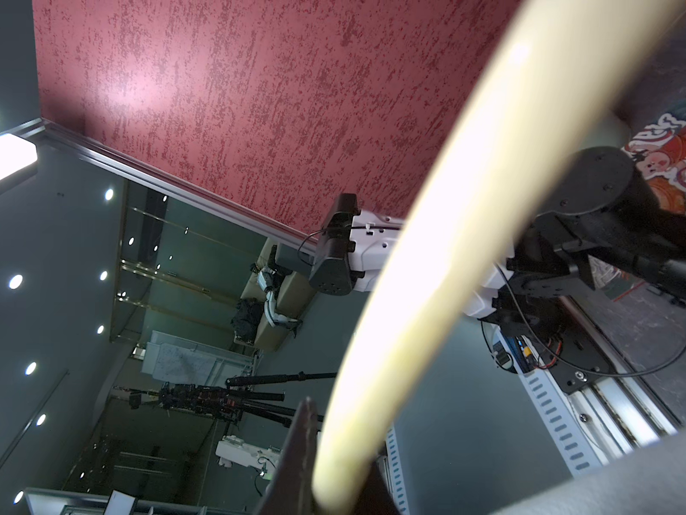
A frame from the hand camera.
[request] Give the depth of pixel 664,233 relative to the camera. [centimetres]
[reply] Somewhere near 25.2 centimetres.
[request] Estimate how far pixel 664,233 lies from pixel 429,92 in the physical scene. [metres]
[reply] approx 0.431 metres
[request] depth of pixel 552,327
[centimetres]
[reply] 46.2 centimetres from the camera.
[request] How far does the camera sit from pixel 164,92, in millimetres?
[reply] It's 527 millimetres away.
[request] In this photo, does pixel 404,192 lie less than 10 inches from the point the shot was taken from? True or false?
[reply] False
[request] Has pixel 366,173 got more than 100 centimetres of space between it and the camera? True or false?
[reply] False
